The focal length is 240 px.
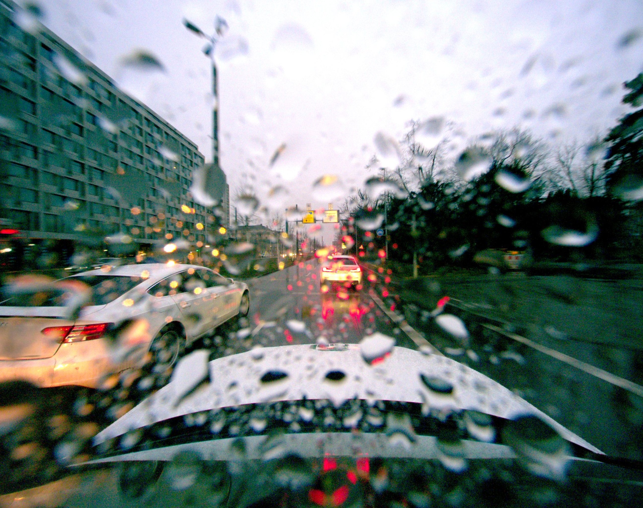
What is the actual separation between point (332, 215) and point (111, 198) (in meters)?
39.8

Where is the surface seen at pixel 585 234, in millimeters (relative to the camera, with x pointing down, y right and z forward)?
(-2345, 33583, 31197)

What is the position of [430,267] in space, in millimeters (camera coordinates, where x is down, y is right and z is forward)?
(1024, 7129, 16452)

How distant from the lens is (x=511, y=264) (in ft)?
57.1

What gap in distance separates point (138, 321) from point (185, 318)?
804mm

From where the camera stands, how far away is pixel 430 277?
563 inches

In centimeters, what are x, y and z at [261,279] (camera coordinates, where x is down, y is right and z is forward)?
(165, -400, 1483)

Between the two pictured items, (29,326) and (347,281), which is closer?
(29,326)

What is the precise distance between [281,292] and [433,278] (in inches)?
360

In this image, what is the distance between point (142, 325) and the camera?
2667mm

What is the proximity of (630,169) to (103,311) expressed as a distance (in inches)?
1695

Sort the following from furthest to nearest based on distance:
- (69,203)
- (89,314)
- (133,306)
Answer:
(69,203) → (133,306) → (89,314)

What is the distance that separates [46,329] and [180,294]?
1.69m

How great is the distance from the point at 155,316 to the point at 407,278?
13.4 metres

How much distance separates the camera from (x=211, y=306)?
4.10 m

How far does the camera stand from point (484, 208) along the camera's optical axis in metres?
38.1

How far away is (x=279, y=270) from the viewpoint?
21493 millimetres

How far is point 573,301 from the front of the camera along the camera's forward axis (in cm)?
719

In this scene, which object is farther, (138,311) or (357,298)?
(357,298)

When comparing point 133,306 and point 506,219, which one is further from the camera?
point 506,219

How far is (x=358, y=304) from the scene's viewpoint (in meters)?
9.74

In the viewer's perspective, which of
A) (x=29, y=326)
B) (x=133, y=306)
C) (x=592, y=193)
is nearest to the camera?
(x=29, y=326)

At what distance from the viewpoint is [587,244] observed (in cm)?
3182
